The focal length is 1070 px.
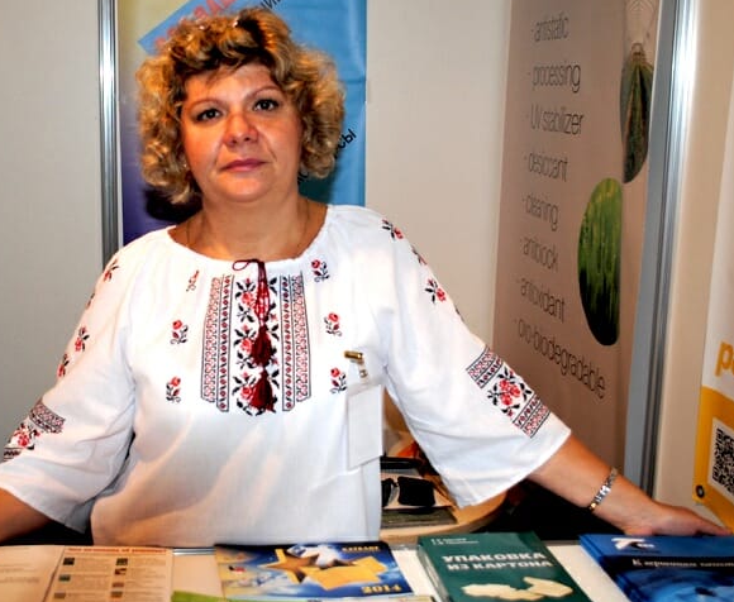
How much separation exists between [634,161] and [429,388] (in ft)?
2.61

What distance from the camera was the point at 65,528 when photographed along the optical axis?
1.87m

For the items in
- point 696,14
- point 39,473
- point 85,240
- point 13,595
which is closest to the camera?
point 13,595

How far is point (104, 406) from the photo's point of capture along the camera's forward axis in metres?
1.72

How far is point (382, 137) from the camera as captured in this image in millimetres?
3465

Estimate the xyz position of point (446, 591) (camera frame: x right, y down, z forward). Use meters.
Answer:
(0.10, 0.35, 1.31)

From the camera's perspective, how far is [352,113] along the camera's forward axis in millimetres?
3438

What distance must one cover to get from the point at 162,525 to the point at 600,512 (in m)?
0.72

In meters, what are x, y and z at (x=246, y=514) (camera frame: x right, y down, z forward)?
(-0.20, 0.36, 1.80)

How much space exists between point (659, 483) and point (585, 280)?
62cm

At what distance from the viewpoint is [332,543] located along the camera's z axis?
57.6 inches

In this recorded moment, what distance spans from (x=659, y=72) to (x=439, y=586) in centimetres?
119

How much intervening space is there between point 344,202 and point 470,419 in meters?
1.78

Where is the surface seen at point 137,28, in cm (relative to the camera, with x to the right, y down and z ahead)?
(-72, -85, 332)

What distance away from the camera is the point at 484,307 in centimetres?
361

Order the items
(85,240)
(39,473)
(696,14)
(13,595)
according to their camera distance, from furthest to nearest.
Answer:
(85,240) → (696,14) → (39,473) → (13,595)

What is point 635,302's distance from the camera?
224 cm

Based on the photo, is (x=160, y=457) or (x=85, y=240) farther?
(x=85, y=240)

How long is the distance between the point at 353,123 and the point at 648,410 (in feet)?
5.21

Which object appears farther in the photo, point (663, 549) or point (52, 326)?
point (52, 326)

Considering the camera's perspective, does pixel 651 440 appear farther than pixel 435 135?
No

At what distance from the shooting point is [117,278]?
181 cm

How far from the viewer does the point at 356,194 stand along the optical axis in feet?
11.4
